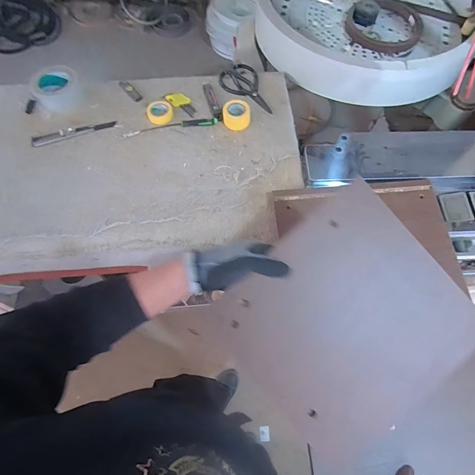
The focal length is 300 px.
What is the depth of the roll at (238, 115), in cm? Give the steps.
Edge pixels: (236, 99), (236, 131)
True size ~ 8.1 cm
Size in the image = 131 - 99 = 32 px
Distance from the camera = focal length * true size / size in the image = 300 * 8.1 / 32 = 75.9 cm
